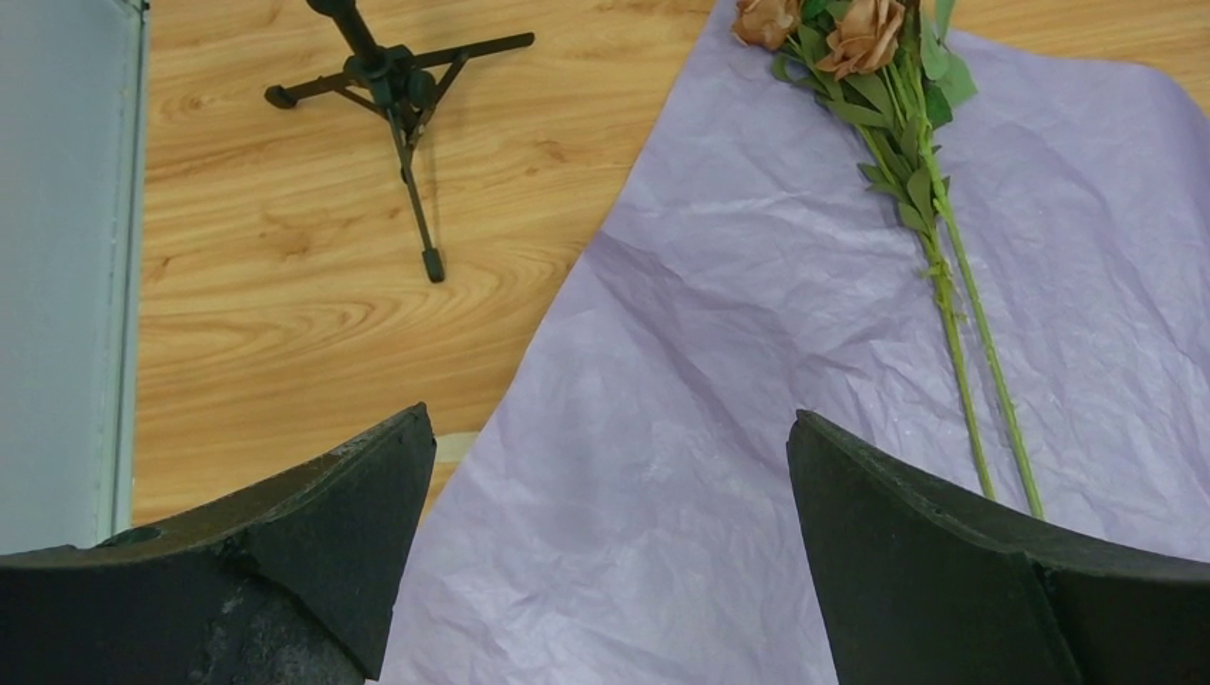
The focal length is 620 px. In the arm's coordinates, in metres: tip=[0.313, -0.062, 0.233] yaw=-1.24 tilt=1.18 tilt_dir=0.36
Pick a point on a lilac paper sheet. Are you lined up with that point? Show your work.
Lilac paper sheet: at (607, 564)
Where the gripper would land if it went straight down: (636, 479)
Gap right in the picture ≈ -0.014 m
Gap up in the picture ≈ -0.041 m
Picture right, in the arm's axes = (cos(yaw), sin(yaw)) = (cos(-1.24), sin(-1.24)) = (0.325, -0.946)
Picture up, in the arm's axes = (-sin(yaw), cos(yaw)) = (0.946, 0.325)
Move = gap right × picture right + gap up × picture up = -0.014 × (0.325, -0.946) + (-0.041) × (0.946, 0.325) = (-0.043, 0.000) m
Target = tip + move = (0.313, -0.062) + (-0.043, 0.000) = (0.270, -0.062) m
Length of the move = √((-0.043)² + 0.000²) = 0.043 m
Lined up (within 0.02 m)? 0.043 ≥ 0.02, so no
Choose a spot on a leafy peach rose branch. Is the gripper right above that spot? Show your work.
Leafy peach rose branch: at (863, 49)
Where the gripper would land if it went straight down: (636, 479)
Gap right in the picture ≈ 0.134 m
Gap up in the picture ≈ 0.243 m
Picture right, in the arm's axes = (cos(yaw), sin(yaw)) = (cos(-1.24), sin(-1.24)) = (0.325, -0.946)
Picture up, in the arm's axes = (-sin(yaw), cos(yaw)) = (0.946, 0.325)
Move = gap right × picture right + gap up × picture up = 0.134 × (0.325, -0.946) + 0.243 × (0.946, 0.325) = (0.273, -0.048) m
Target = tip + move = (0.313, -0.062) + (0.273, -0.048) = (0.586, -0.110) m
Length of the move = √(0.273² + (-0.048)²) = 0.277 m
Lined up (within 0.02 m)? 0.277 ≥ 0.02, so no
